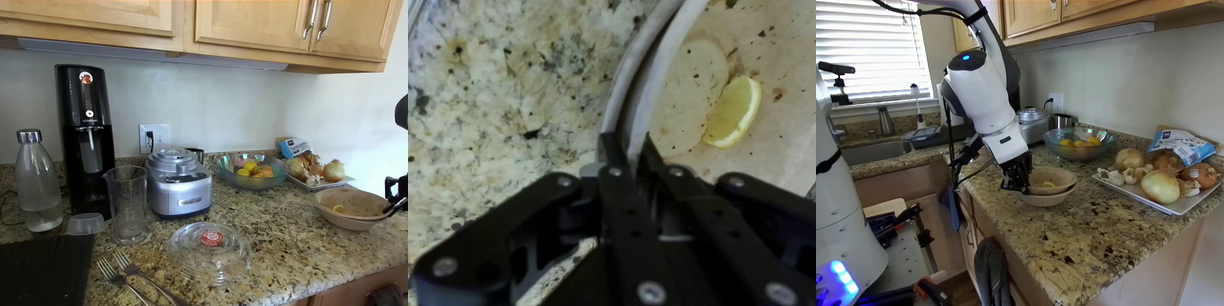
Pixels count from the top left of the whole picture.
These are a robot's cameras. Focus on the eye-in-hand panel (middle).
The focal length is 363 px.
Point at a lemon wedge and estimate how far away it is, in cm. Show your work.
Pixel: (732, 112)
Opposite edges: (715, 146), (752, 79)
Apparent size = √((752 − 715)² + (146 − 79)²) = 77 px
Actual size ≈ 5.4 cm
Depth = focal length × actual size ÷ apparent size = 363 × 5.4 ÷ 77 = 25.5 cm
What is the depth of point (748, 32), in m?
0.24
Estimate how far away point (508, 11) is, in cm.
19.2
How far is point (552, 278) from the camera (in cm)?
11.6
